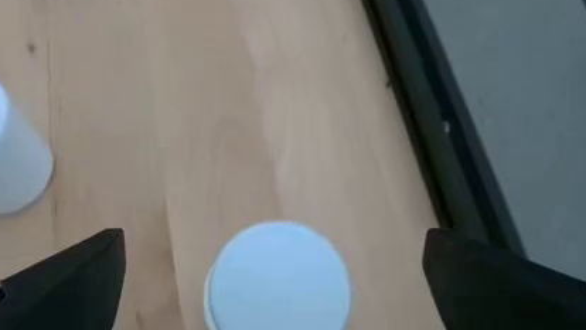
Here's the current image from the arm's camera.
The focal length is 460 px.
> How much does the wrist need to advance for the fingertips to be even with the white cap seen at x=278, y=292? (in millimetres)
Still 11 mm.
> Where do I need to move, side to side and up and down, to be pointing at the white cap seen at x=278, y=292? (in millimetres)
Translate 3 mm to the right and 21 mm down.
